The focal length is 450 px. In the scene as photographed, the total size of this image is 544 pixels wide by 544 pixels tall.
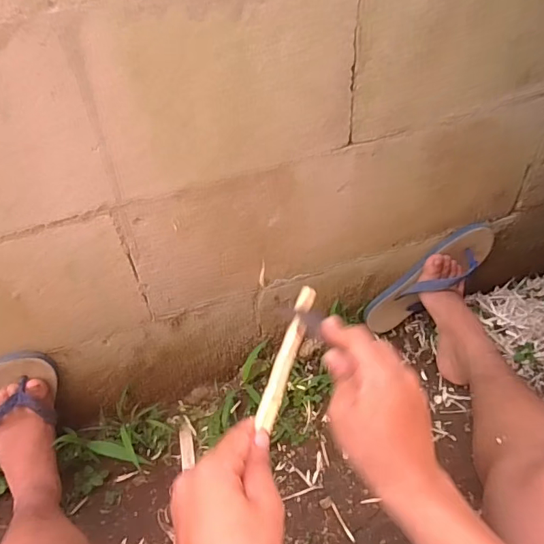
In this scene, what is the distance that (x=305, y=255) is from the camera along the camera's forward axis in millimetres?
690

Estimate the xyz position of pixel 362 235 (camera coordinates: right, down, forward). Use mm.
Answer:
(137, -55, 698)

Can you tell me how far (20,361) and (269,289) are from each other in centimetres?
37.2

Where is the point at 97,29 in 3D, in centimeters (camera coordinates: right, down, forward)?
(-15.7, -21.7, 40.6)

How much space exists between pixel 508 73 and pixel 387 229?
0.247 meters

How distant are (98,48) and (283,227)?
12.49 inches

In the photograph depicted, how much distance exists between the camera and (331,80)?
1.690 ft

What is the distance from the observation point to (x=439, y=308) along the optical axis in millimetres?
736

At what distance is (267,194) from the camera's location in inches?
23.16

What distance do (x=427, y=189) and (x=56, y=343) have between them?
0.583 metres

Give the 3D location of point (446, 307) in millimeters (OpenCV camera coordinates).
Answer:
(275, 56, 731)

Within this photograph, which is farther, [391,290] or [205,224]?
[391,290]

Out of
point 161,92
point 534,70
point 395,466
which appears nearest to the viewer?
point 395,466

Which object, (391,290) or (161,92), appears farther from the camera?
(391,290)

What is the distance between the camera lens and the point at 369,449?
329 mm

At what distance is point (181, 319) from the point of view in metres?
0.684

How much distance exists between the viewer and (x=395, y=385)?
344 mm

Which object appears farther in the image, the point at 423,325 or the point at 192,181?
the point at 423,325

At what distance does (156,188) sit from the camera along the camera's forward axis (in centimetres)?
52.8

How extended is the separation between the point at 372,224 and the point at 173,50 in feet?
1.234

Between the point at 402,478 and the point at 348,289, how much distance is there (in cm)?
46.5

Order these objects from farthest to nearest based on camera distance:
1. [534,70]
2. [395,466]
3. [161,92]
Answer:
[534,70]
[161,92]
[395,466]

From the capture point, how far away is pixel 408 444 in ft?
1.069
